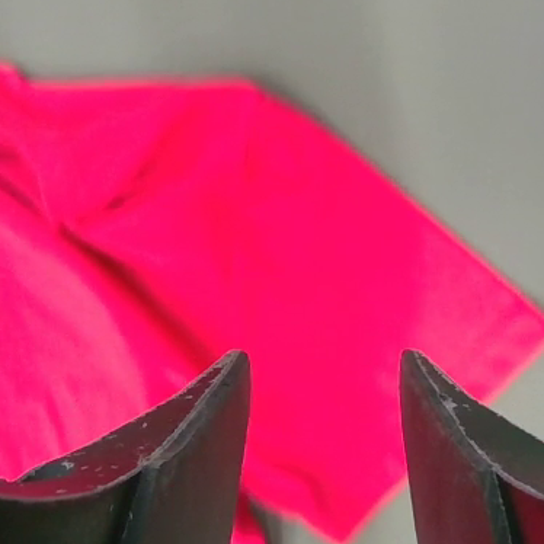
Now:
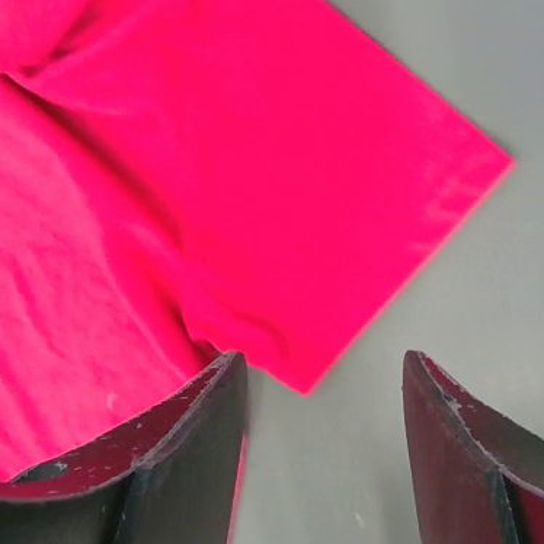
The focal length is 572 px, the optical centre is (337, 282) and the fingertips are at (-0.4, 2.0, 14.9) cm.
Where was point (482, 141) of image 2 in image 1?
[525, 308]
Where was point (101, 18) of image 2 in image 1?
[156, 174]
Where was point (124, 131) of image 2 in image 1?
[169, 278]
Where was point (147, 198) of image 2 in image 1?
[188, 345]
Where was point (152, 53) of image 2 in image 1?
[203, 206]
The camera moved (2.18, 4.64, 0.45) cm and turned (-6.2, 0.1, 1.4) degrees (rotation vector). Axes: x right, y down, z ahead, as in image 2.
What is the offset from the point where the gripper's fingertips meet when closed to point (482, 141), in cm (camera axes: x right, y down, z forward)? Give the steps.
Match in image 1: (525, 308)
Lens distortion: small
Corrected for the turn = (525, 308) rotated by (6.2, -0.1, -1.4) degrees = (524, 241)
Parallax in y = 241 - 141 = 100 px
Pixels from centre = 241 - 282 = -41 px
Depth = (focal length * move down - pixels from centre * move ahead) / parallax = (572 * 4.64 - (-41) * 0.45) / 100 = (2654.08 - (-18.45)) / 100 = 2672.53 / 100 = 26.7 cm
Right of the camera = (x - centre x) * depth / focal length = (482 - 337) * 26.7 / 572 = 6.8 cm
Down from the camera = (y - centre y) * depth / focal length = (141 - 282) * 26.7 / 572 = -6.6 cm
Offset = (right, down, depth) - fingertips = (6.8, -6.6, 26.7) - (-0.4, 2.0, 14.9) = (7.2, -8.6, 11.8) cm
Between the fingers? no
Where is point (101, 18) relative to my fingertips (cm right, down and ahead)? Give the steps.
Match in image 1: (156, 174)
Lens distortion: small
Corrected for the turn = (156, 174) rotated by (6.2, -0.1, -1.4) degrees = (147, 113)
Parallax in y = 113 - 18 = 95 px
Pixels from centre = 113 - 282 = -169 px
Depth = (focal length * move down - pixels from centre * move ahead) / parallax = (572 * 4.64 - (-169) * 0.45) / 95 = (2654.08 - (-76.05)) / 95 = 2730.13 / 95 = 28.7 cm
Right of the camera ≈ -12.0 cm
Down from the camera ≈ -13.4 cm
Offset = (right, down, depth) - fingertips = (-12.0, -13.4, 28.7) - (-0.4, 2.0, 14.9) = (-11.6, -15.4, 13.8) cm
Between the fingers? no
